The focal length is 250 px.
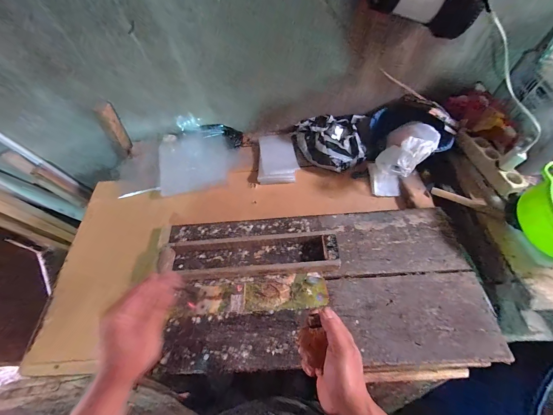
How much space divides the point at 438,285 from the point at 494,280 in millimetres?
176

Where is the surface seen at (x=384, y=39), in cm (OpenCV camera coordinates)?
(28.7, -44.7, 66.2)

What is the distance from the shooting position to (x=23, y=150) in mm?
930

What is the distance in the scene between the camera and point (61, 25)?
63.6cm

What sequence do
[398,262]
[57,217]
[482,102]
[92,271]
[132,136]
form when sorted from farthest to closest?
1. [57,217]
2. [132,136]
3. [482,102]
4. [92,271]
5. [398,262]

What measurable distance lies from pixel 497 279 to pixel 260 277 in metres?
0.570

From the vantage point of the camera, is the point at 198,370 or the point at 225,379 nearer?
the point at 198,370

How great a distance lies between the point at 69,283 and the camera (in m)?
0.621

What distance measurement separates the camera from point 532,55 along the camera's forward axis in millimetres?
681

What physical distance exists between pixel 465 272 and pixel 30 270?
2158 millimetres

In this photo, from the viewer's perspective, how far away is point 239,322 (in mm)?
544

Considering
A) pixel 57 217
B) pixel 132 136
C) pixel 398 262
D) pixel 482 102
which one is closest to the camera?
pixel 398 262

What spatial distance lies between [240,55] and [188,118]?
0.291 m

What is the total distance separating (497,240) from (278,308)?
22.38 inches

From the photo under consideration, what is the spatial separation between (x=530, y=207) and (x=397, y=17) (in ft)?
1.788

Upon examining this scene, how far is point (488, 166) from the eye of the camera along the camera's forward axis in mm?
693

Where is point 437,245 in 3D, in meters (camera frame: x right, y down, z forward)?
(0.391, 0.093, 0.602)

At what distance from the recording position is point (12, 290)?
4.511 ft

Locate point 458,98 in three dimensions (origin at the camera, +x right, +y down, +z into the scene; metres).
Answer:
(0.543, -0.325, 0.740)

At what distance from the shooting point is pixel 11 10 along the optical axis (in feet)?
2.012

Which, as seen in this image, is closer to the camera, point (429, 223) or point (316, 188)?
point (429, 223)

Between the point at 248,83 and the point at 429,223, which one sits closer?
the point at 429,223

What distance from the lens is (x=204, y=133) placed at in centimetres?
87.7
